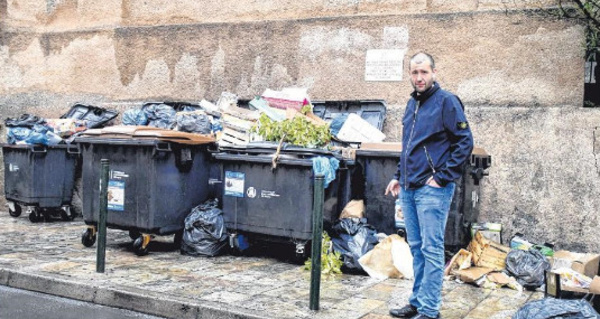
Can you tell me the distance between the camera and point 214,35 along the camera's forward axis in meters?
9.16

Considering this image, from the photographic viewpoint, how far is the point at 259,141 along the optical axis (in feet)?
21.8

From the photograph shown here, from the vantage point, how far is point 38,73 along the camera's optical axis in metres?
10.4

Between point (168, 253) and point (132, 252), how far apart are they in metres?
0.40

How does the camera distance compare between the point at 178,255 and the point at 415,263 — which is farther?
the point at 178,255

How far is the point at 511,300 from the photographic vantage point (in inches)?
205

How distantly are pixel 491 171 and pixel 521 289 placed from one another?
1954mm

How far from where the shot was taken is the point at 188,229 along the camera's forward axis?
666 cm

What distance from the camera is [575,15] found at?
6855 millimetres

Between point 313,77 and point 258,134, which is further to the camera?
point 313,77

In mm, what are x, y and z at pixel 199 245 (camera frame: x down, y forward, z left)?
(926, 6602, 1082)

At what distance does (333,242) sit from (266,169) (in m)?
1.01

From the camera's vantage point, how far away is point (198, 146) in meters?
6.91

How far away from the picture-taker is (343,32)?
8.38 meters

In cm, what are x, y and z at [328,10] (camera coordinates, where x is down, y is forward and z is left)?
(-209, 862, -40)

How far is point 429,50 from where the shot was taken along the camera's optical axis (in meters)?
7.86

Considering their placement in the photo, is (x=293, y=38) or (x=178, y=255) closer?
(x=178, y=255)

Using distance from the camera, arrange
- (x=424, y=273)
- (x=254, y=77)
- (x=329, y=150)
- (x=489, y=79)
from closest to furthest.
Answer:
(x=424, y=273) → (x=329, y=150) → (x=489, y=79) → (x=254, y=77)

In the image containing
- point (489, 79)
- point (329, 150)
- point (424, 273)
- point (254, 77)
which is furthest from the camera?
point (254, 77)

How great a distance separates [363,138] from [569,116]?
7.65ft

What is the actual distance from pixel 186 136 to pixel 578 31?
15.2ft

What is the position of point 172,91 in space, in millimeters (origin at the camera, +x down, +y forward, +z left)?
(-1048, 9453, 1965)

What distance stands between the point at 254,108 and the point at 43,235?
3171 millimetres
